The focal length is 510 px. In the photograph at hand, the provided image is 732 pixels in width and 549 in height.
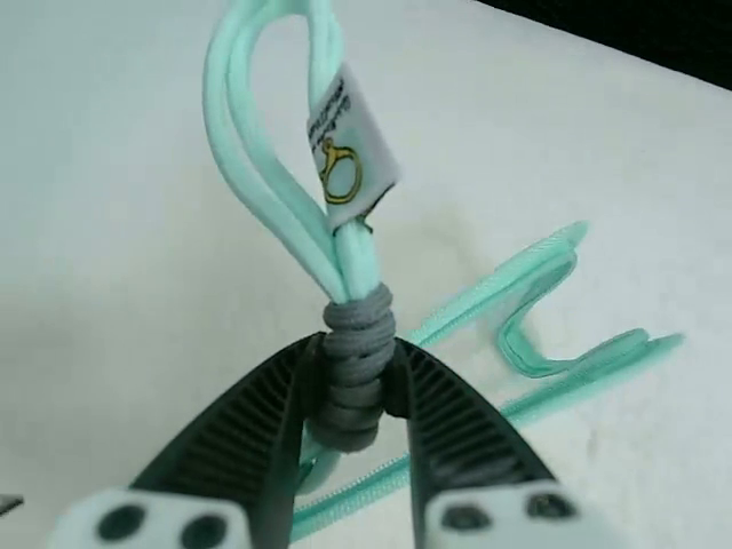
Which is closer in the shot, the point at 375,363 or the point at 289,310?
the point at 375,363

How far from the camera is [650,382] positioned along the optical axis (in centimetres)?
28.0

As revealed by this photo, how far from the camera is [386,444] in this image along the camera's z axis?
10.48 inches

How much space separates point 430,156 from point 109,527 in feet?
0.976

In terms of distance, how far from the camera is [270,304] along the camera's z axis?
296 millimetres

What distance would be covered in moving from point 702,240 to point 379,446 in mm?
229

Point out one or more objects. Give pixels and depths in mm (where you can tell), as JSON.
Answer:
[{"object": "small white fabric tag", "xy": [349, 143], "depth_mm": 115}, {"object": "grey cord binding", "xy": [349, 376]}]

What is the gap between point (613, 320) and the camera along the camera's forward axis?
0.294 metres

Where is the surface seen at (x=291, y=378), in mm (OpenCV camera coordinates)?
(-19, 23, 117)

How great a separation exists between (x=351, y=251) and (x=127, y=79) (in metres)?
0.321

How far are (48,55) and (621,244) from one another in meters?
0.416

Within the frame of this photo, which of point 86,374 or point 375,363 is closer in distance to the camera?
point 375,363

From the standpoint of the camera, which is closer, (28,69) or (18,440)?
(18,440)

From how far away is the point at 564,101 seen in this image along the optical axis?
35.4 centimetres

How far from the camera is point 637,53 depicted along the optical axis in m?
0.375

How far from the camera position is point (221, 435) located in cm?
9.6

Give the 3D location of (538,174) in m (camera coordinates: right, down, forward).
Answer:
(0.103, -0.064, 0.331)

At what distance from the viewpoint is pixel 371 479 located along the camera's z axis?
0.257 metres
